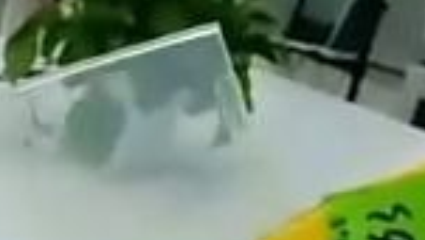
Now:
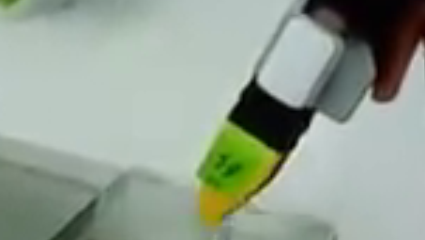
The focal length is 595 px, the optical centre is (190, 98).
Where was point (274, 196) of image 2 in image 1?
out of view
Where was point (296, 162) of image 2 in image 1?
out of view
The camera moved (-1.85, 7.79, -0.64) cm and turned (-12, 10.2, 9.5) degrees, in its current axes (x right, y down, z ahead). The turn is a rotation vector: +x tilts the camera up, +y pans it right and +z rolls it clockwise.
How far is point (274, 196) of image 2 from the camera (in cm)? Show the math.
In image 1: out of view, so can't triangulate
Depth by eye ≈ 40.9 cm
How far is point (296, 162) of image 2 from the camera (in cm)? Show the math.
In image 1: out of view, so can't triangulate
Depth by eye ≈ 46.5 cm
